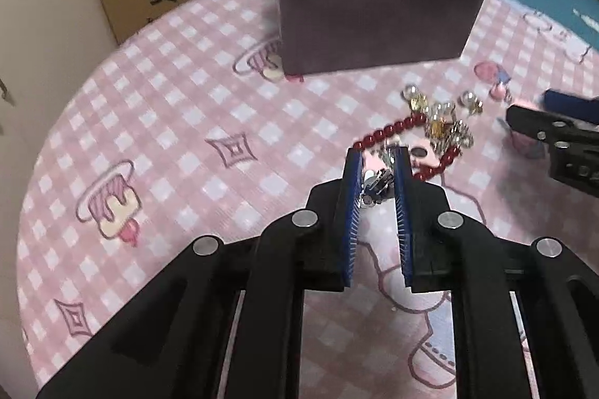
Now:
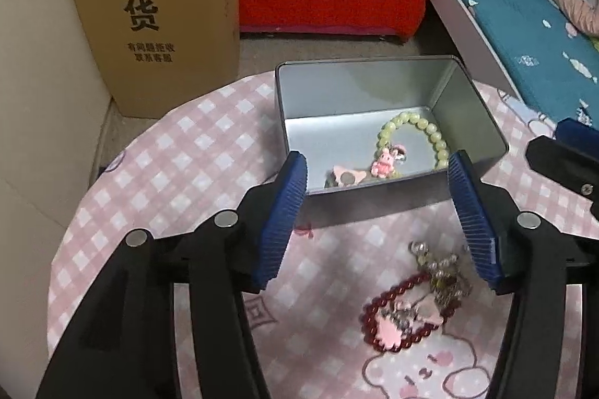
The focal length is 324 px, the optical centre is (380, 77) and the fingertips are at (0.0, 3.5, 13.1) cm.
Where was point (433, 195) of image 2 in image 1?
[427, 54]
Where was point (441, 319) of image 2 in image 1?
[439, 163]
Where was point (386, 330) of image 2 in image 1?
[375, 170]
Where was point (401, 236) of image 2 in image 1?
[393, 84]
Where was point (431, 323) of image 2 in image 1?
[427, 165]
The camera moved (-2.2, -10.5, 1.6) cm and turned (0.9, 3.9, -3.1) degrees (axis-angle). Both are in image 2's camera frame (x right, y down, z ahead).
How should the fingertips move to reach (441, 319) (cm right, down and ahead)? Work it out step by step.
In image 1: (439, 163)
Lens distortion: too large to triangulate
Depth by eye ~ 16.6 cm
Right of the camera ~ 4.0 cm
Down from the camera ~ 16.0 cm
Offset = (right, down, depth) - fingertips = (4.0, 16.0, 16.6) - (0.0, 3.5, 13.1) = (4.0, 12.5, 3.5) cm
Between the fingers? no
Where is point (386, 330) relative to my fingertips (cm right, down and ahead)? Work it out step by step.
In image 1: (375, 170)
Lens distortion: too large to triangulate
Depth by eye ~ 15.5 cm
Right of the camera ~ 0.4 cm
Down from the camera ~ 15.7 cm
Offset = (right, down, depth) - fingertips = (0.4, 15.7, 15.5) - (0.0, 3.5, 13.1) = (0.4, 12.2, 2.4) cm
Between the fingers? no
